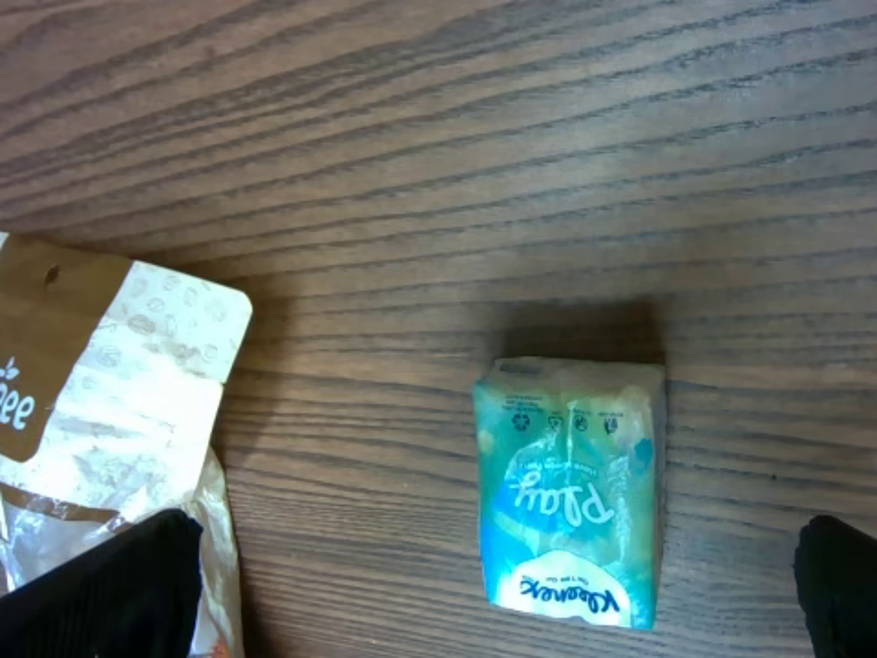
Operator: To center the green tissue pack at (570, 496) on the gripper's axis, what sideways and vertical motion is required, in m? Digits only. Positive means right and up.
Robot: [+0.013, -0.024]
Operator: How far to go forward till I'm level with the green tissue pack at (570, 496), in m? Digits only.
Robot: 0.039
